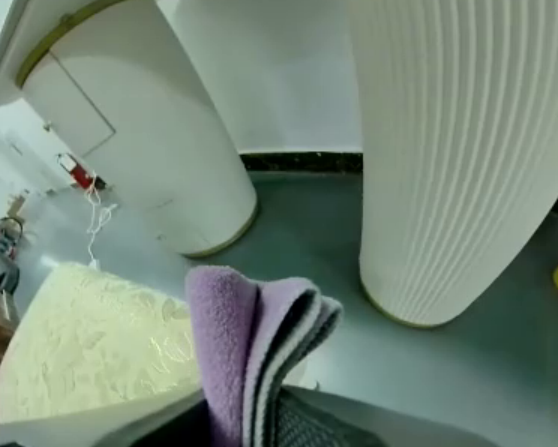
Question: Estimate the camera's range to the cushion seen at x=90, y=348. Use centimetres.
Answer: 11.7 centimetres.

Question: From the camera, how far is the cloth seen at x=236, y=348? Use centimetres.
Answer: I'd say 7.4 centimetres.

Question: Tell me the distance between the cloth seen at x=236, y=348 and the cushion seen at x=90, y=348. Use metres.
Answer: About 0.139 metres, straight-line.

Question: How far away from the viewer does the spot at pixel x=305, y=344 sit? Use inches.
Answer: Roughly 3.3 inches from the viewpoint.

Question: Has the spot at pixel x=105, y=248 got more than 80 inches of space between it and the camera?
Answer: No.

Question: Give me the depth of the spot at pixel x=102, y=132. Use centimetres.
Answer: About 39.7 centimetres from the camera.

